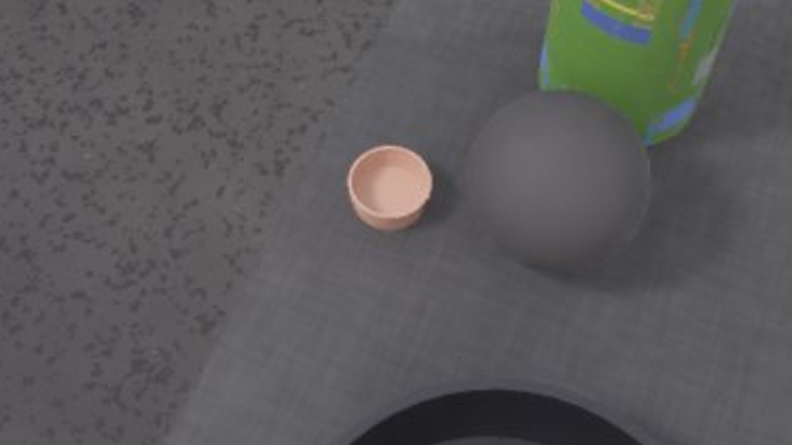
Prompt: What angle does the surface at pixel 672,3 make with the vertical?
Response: 0 degrees

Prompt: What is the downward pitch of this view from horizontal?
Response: 61 degrees

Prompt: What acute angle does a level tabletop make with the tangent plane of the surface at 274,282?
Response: 0 degrees

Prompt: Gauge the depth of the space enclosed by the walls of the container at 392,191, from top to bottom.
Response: 1.1 centimetres

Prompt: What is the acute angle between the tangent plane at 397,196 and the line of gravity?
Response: 90 degrees

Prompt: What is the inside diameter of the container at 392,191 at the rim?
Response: 2.9 centimetres

